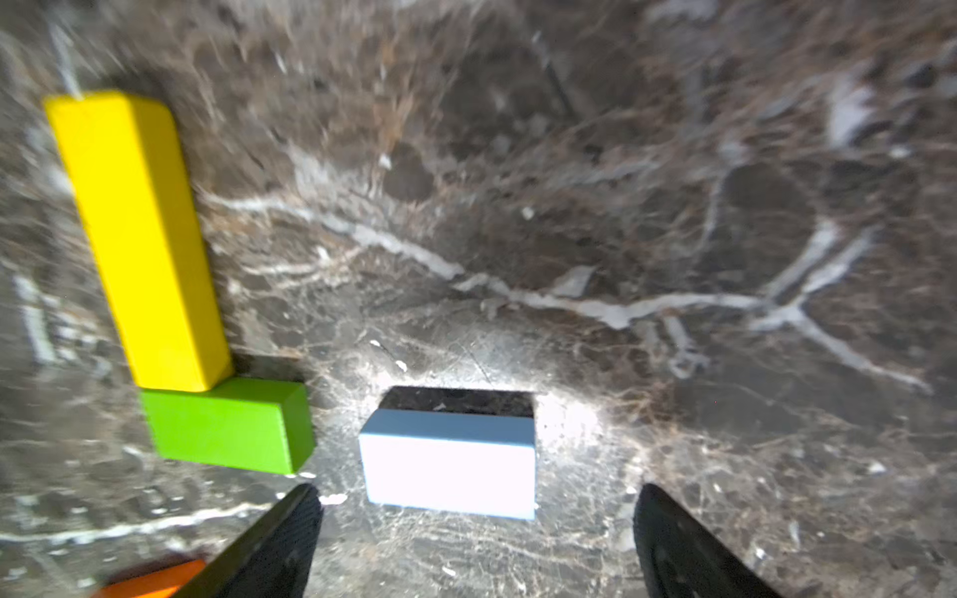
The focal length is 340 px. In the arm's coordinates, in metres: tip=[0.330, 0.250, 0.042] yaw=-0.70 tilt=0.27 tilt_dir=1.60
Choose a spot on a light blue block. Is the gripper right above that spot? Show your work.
Light blue block: pixel (446, 462)
Spot straight below the gripper: (483, 463)
Gap right in the image ~ -0.012 m
Gap up in the image ~ -0.001 m
Image right, in the arm's axes = (cos(yaw), sin(yaw)) = (cos(-0.70), sin(-0.70)) = (0.765, -0.644)
Image up, in the arm's axes = (-sin(yaw), cos(yaw)) = (0.644, 0.765)
Move = gap right * image right + gap up * image up = -0.012 * (0.765, -0.644) + (-0.001) * (0.644, 0.765) = (-0.010, 0.007) m
Target = tip + move = (0.330, 0.250) + (-0.010, 0.007) = (0.320, 0.257) m
Length of the move = sqrt((-0.010)**2 + 0.007**2) = 0.012 m
Lined up (within 0.02 m)? 0.012 < 0.02, so yes
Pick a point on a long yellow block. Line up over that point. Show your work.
Long yellow block: pixel (114, 131)
Spot straight below the gripper: (483, 463)
Gap right in the image ~ -0.111 m
Gap up in the image ~ 0.093 m
Image right, in the arm's axes = (cos(yaw), sin(yaw)) = (cos(-0.70), sin(-0.70)) = (0.765, -0.644)
Image up, in the arm's axes = (-sin(yaw), cos(yaw)) = (0.644, 0.765)
Move = gap right * image right + gap up * image up = -0.111 * (0.765, -0.644) + 0.093 * (0.644, 0.765) = (-0.025, 0.143) m
Target = tip + move = (0.330, 0.250) + (-0.025, 0.143) = (0.305, 0.393) m
Length of the move = sqrt((-0.025)**2 + 0.143**2) = 0.145 m
Lined up before the move (within 0.02 m)? 0.145 >= 0.02, so no
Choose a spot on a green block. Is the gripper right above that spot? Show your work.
Green block: pixel (243, 424)
Spot straight below the gripper: (483, 463)
Gap right in the image ~ -0.086 m
Gap up in the image ~ 0.003 m
Image right, in the arm's axes = (cos(yaw), sin(yaw)) = (cos(-0.70), sin(-0.70)) = (0.765, -0.644)
Image up, in the arm's axes = (-sin(yaw), cos(yaw)) = (0.644, 0.765)
Move = gap right * image right + gap up * image up = -0.086 * (0.765, -0.644) + 0.003 * (0.644, 0.765) = (-0.064, 0.058) m
Target = tip + move = (0.330, 0.250) + (-0.064, 0.058) = (0.266, 0.308) m
Length of the move = sqrt((-0.064)**2 + 0.058**2) = 0.086 m
Lined up (within 0.02 m)? 0.086 >= 0.02, so no
